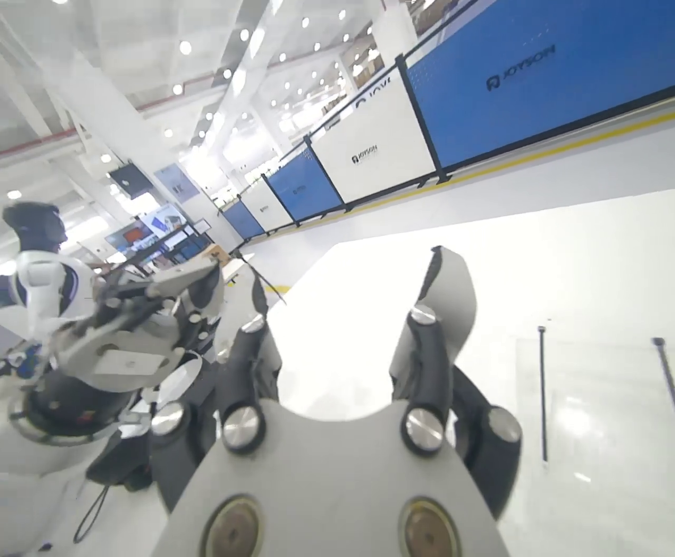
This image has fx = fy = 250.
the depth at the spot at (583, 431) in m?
0.18 meters.
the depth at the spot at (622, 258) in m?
0.26 meters.
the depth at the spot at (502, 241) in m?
0.38 meters.
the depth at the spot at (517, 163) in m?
1.78 meters.
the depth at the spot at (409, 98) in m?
2.04 meters.
